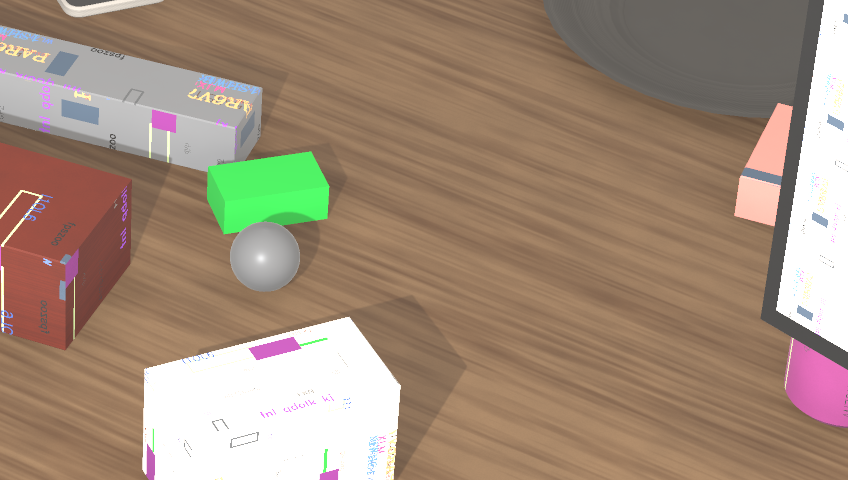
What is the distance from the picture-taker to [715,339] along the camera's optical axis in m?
2.019

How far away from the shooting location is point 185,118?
6.882ft

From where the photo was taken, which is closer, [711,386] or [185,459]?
[185,459]

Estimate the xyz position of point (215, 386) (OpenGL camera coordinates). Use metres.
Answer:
(-0.108, -0.076, -1.846)

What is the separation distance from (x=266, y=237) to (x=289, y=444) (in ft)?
0.633

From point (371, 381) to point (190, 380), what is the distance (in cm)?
9.4

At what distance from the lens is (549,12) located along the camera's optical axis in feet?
7.374

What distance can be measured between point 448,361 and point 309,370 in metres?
0.146

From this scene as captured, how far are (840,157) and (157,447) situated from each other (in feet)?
1.305

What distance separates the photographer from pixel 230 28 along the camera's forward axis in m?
2.241

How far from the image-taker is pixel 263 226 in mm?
2011

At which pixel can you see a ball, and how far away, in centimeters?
(264, 256), 200.1 centimeters

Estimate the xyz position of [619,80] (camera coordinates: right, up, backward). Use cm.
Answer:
(12.0, 9.8, -219.2)

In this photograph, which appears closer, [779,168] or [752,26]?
[779,168]

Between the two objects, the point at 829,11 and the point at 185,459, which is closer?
the point at 829,11

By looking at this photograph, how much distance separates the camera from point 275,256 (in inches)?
78.84

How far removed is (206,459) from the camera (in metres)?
1.824

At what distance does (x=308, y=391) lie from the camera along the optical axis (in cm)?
184.8
